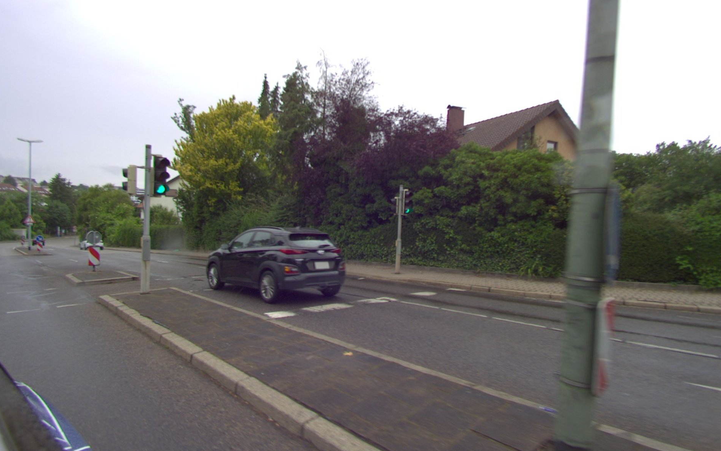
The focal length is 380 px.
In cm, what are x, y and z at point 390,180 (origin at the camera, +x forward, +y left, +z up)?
(1579, -126, 179)

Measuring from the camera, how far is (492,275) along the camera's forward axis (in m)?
12.2

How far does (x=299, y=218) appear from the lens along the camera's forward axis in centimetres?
2169

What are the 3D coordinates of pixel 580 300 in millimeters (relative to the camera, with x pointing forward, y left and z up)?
(8773, -5016, -1670)

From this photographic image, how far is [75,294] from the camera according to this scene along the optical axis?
29.1 ft

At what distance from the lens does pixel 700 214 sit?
9.96 meters

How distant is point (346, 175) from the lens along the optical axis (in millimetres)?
18235

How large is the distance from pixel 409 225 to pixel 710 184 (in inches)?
362

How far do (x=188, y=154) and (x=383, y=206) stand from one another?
56.3 feet

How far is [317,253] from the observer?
697 cm

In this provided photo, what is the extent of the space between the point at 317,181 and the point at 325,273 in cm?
1185

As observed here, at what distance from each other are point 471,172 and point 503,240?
2559 mm

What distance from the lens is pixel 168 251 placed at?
33.0m

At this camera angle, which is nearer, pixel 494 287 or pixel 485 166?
pixel 494 287

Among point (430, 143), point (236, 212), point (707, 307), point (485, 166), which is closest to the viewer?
point (707, 307)

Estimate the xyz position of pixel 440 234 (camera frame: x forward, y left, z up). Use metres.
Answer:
(13.73, -2.87, -0.32)

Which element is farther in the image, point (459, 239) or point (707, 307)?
point (459, 239)

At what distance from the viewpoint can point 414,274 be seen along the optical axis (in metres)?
13.1

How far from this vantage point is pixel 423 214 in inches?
581

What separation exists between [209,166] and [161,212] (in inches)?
767

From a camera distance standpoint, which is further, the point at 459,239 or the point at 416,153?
the point at 416,153

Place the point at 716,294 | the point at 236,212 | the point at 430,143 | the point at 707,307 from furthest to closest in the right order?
the point at 236,212 > the point at 430,143 > the point at 716,294 > the point at 707,307

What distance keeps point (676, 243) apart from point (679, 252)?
0.82ft
